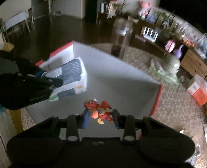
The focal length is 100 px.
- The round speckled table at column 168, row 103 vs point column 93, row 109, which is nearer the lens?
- point column 93, row 109
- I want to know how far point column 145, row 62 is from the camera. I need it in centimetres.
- 40.8 cm
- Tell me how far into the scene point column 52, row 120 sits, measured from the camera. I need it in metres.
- 0.079 m
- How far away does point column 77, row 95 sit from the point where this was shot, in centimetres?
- 27.3 cm
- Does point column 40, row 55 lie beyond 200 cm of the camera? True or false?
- false
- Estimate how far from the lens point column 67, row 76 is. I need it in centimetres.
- 18.6 cm
